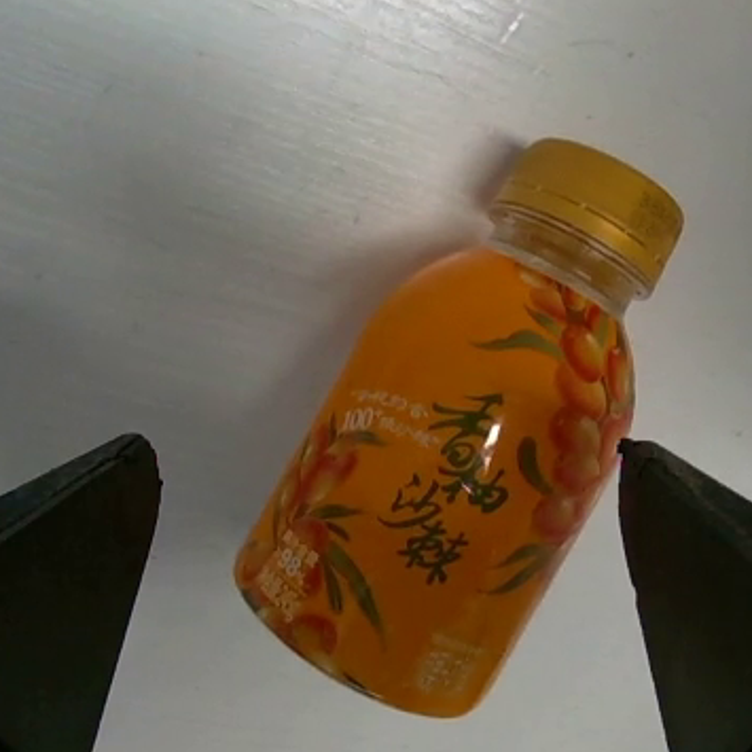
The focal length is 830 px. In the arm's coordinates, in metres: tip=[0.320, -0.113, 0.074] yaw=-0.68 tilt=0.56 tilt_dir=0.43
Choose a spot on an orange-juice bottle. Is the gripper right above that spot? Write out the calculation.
Orange-juice bottle: at (418, 526)
Spot straight below the gripper: (368, 425)
Error right in the picture ~ 0.006 m
Error up in the picture ~ -0.016 m
Picture right, in the arm's axes = (cos(yaw), sin(yaw)) = (cos(-0.68), sin(-0.68)) = (0.778, -0.629)
Picture up, in the arm's axes = (-sin(yaw), cos(yaw)) = (0.629, 0.778)
Move = error right * picture right + error up * picture up = 0.006 * (0.778, -0.629) + (-0.016) * (0.629, 0.778) = (-0.005, -0.016) m
Goal = tip + move = (0.320, -0.113) + (-0.005, -0.016) = (0.315, -0.129) m
Length of the move = sqrt((-0.005)**2 + (-0.016)**2) = 0.017 m
Lined up (within 0.02 m)? 0.017 < 0.02, so yes
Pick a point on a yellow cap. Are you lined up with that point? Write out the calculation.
Yellow cap: at (564, 181)
Spot straight below the gripper: (368, 425)
Error right in the picture ~ 0.046 m
Error up in the picture ~ 0.042 m
Picture right, in the arm's axes = (cos(yaw), sin(yaw)) = (cos(-0.68), sin(-0.68)) = (0.778, -0.629)
Picture up, in the arm's axes = (-sin(yaw), cos(yaw)) = (0.629, 0.778)
Move = error right * picture right + error up * picture up = 0.046 * (0.778, -0.629) + 0.042 * (0.629, 0.778) = (0.062, 0.004) m
Goal = tip + move = (0.320, -0.113) + (0.062, 0.004) = (0.382, -0.109) m
Length of the move = sqrt(0.062**2 + 0.004**2) = 0.062 m
Lined up (within 0.02 m)? 0.062 >= 0.02, so no
